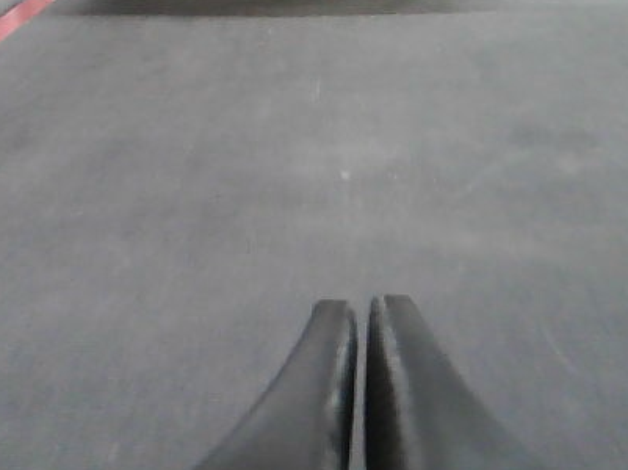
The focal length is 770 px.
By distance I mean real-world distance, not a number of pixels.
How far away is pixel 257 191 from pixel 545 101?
27.4 centimetres

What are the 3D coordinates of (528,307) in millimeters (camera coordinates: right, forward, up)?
(110, 396, -37)

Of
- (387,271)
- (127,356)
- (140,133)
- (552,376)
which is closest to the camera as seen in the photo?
(552,376)

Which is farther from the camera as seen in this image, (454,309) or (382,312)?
(454,309)

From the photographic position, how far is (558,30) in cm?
81.1

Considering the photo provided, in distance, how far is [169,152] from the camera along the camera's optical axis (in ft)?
1.90

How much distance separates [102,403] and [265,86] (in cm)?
40.1

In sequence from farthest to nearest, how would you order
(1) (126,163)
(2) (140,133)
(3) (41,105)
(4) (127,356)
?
1. (3) (41,105)
2. (2) (140,133)
3. (1) (126,163)
4. (4) (127,356)

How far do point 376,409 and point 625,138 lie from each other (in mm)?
517

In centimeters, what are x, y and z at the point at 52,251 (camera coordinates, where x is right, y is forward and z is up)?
(-15.1, 46.6, -0.9)

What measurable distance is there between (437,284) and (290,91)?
12.53 inches

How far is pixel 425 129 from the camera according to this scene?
23.55 inches

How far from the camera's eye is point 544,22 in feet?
2.77

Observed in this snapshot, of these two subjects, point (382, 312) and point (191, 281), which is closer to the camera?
point (382, 312)

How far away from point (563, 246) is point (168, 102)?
1.223 feet

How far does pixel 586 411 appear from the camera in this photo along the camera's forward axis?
1.095ft

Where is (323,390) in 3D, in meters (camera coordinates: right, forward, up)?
(0.001, 0.090, -0.017)

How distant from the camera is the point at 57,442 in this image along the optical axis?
0.34 meters

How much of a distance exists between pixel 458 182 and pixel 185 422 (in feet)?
0.84

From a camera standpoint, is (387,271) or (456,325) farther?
(387,271)

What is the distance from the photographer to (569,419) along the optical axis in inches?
13.04

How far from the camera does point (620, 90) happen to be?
0.65 meters

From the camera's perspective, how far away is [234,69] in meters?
0.74
